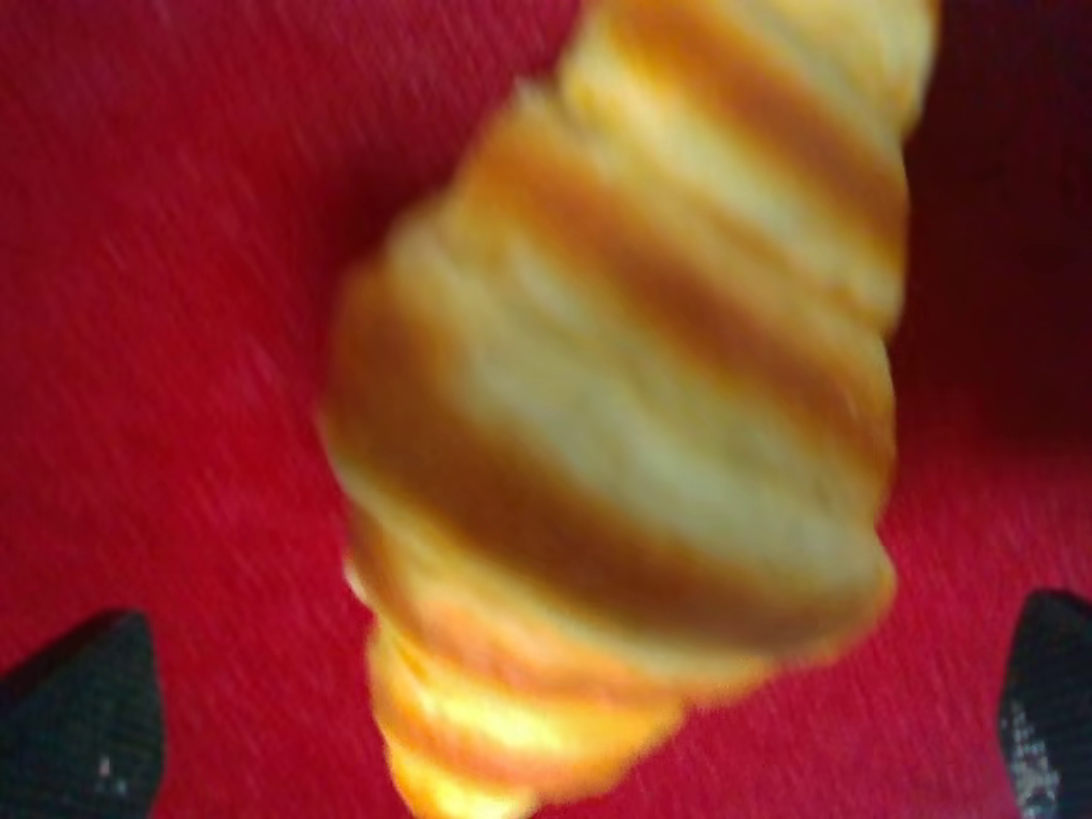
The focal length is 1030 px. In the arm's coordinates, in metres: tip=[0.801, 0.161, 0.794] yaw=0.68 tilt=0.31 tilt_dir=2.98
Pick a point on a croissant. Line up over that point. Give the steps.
Croissant: at (632, 429)
Spot straight below the gripper: (636, 544)
Offset right in the image ≈ 0.005 m
Offset up in the image ≈ 0.028 m
Image right, in the arm's axes = (cos(yaw), sin(yaw)) = (cos(0.68), sin(0.68)) = (0.778, 0.629)
Image up, in the arm's axes = (-sin(yaw), cos(yaw)) = (-0.629, 0.778)
Move = offset right × image right + offset up × image up = 0.005 × (0.778, 0.629) + 0.028 × (-0.629, 0.778) = (-0.014, 0.025) m
New position = tip + move = (0.801, 0.161) + (-0.014, 0.025) = (0.787, 0.186) m
Distance to move = √((-0.014)² + 0.025²) = 0.029 m
Already lined up (within 0.02 m)? 0.029 ≥ 0.02, so no
